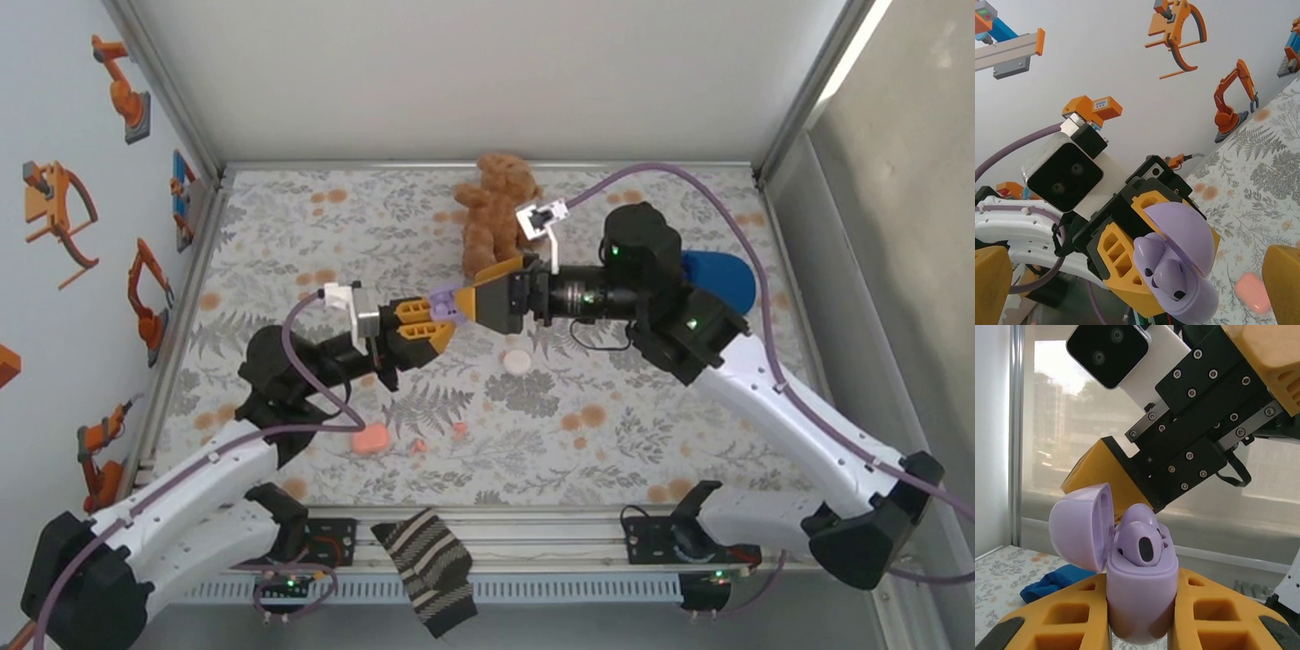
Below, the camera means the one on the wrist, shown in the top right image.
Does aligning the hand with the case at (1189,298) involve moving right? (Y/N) Y
